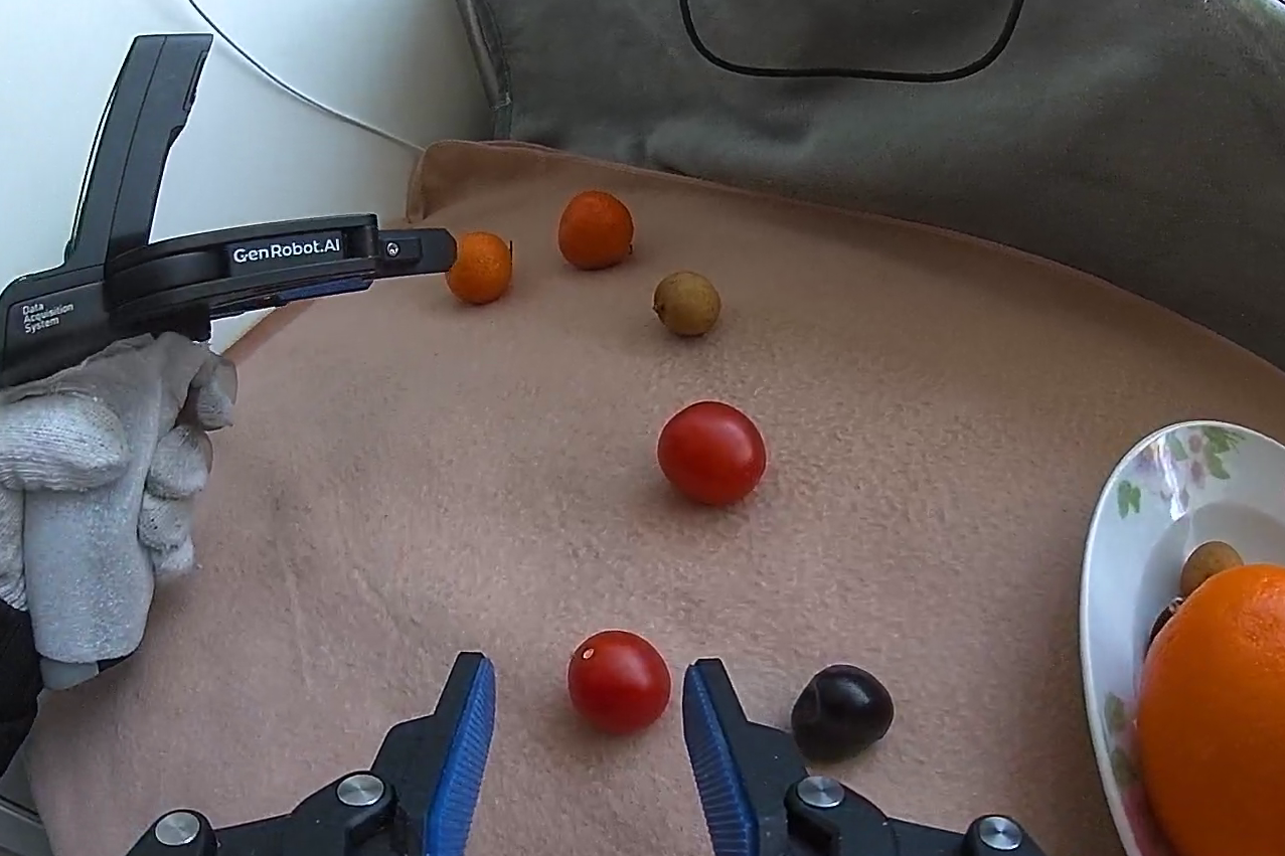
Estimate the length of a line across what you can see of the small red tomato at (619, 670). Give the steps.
Physical size ≈ 2.6 cm
Edge pixels: (619, 630), (619, 735)
Apparent size = 735 - 630 = 105 px
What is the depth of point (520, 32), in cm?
31.4
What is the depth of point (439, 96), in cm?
35.6
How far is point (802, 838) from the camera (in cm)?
7.1
